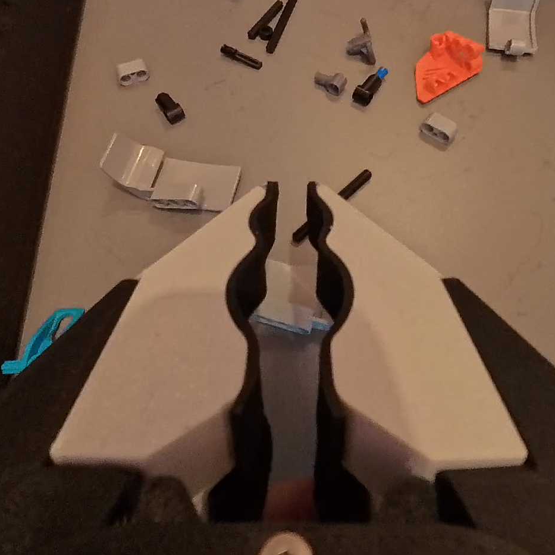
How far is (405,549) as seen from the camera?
2.10 inches

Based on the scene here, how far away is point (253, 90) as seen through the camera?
0.236 meters

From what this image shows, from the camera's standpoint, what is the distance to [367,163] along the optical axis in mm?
215

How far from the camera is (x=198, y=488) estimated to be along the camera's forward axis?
0.076m

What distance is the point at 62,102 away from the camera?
23.4cm

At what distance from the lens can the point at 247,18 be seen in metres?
0.255

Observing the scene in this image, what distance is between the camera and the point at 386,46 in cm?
24.2
